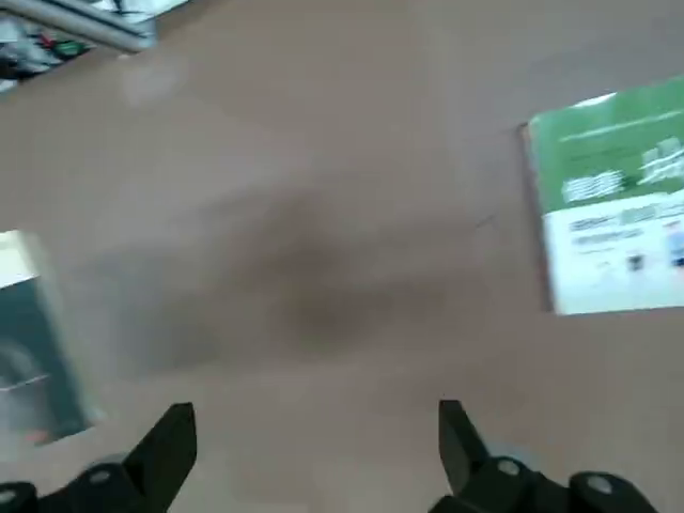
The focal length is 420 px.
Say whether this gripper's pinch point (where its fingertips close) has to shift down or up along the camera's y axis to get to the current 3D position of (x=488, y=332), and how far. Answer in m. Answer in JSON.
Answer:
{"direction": "down", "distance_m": 0.049}

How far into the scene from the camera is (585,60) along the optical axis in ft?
1.553

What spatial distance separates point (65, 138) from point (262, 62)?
17.07 inches

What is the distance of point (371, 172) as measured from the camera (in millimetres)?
585

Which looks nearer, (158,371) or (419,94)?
(419,94)

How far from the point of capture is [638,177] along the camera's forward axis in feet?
1.454

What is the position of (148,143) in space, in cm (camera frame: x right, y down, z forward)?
(-33.5, -19.7, 70.6)

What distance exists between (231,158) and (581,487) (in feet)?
2.122

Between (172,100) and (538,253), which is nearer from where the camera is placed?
(538,253)

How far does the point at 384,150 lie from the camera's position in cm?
57.2

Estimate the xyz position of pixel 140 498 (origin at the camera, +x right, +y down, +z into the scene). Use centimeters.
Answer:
(-5.1, 6.1, 10.4)

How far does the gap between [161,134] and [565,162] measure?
0.609m

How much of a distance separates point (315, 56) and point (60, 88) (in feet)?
1.658

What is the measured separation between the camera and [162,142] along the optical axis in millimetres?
694

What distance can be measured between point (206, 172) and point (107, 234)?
262mm

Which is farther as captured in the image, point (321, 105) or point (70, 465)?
point (70, 465)

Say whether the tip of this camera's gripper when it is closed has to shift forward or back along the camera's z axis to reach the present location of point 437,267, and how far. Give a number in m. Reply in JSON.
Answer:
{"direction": "forward", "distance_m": 0.424}

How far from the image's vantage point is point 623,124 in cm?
43.8

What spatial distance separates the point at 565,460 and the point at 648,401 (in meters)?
0.135

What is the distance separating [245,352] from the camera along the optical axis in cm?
72.3

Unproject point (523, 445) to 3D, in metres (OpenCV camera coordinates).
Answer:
(0.257, 0.267, 0.586)

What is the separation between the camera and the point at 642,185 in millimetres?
444

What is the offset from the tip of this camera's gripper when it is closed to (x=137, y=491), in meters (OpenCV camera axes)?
(-0.044, 0.005, -0.051)

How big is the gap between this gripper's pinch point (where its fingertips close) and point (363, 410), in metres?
0.547

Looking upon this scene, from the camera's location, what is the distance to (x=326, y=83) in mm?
582

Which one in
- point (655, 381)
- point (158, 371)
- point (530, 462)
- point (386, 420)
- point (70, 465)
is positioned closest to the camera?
point (655, 381)

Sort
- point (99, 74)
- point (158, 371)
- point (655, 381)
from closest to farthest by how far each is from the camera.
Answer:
point (655, 381)
point (99, 74)
point (158, 371)
